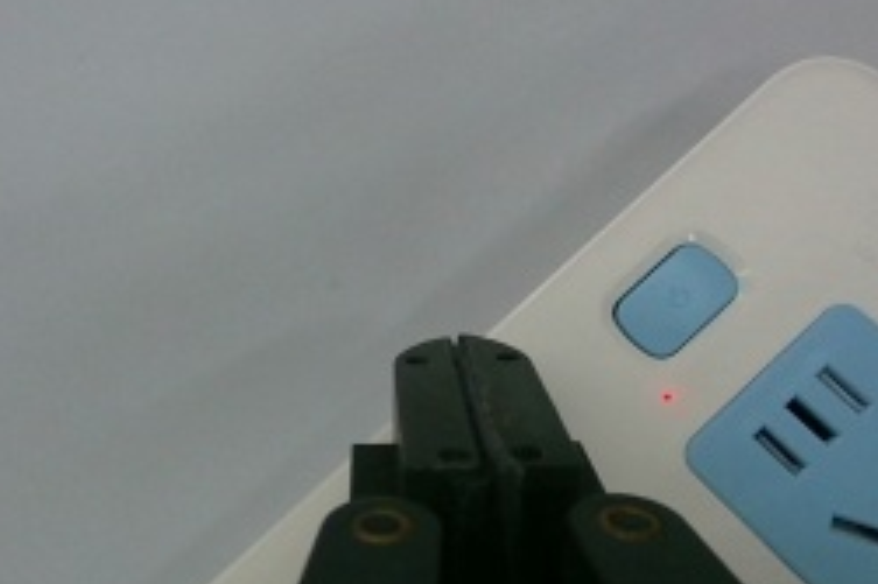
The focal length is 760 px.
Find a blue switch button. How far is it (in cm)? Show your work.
Location: (673, 295)
Endpoints: (632, 341), (718, 255)
Size in pixels = sqrt((718 - 632)^2 + (341 - 255)^2) = 122 px
Real size ≈ 1.9 cm
Depth = focal length * real size / size in pixels = 760 * 1.9 / 122 = 11.8 cm
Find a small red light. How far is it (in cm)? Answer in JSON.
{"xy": [666, 396], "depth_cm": 11.1}
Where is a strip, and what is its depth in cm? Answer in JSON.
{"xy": [876, 281], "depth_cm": 11.2}
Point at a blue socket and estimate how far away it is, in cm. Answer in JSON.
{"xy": [862, 463], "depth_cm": 10.6}
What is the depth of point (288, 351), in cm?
15.1
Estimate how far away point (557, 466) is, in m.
0.076
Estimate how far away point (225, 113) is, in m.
0.167
